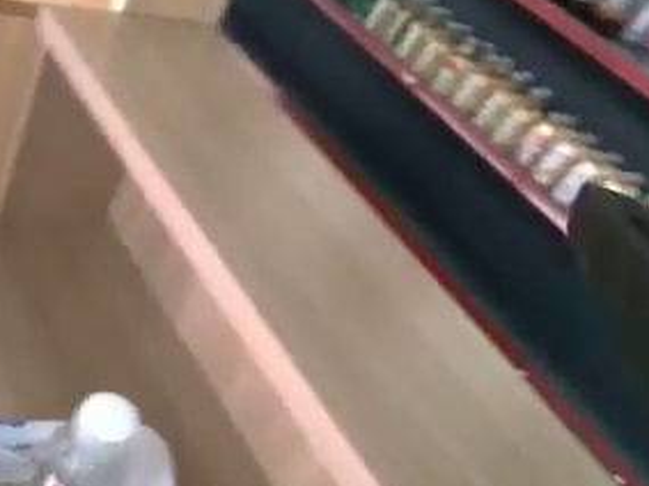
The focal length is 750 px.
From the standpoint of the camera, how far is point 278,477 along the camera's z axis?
26.59 inches

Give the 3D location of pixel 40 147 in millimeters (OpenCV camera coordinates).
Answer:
(-311, -104, 786)

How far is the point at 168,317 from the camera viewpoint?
2.565 feet

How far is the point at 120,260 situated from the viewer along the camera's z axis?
2.824 ft

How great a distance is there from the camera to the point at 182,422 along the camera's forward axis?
2.438ft

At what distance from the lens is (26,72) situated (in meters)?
0.722

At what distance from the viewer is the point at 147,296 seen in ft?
2.647

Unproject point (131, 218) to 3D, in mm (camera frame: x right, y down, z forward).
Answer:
(-222, -27, 841)

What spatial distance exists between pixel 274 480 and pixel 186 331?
0.577 ft

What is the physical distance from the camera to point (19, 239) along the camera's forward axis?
81.9 cm

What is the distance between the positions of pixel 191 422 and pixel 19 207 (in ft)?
1.053

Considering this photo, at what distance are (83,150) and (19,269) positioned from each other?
154 millimetres

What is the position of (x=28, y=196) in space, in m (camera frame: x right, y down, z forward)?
(-0.339, -0.054, 0.820)

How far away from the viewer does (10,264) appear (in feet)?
2.575

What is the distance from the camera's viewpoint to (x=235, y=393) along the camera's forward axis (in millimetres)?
709
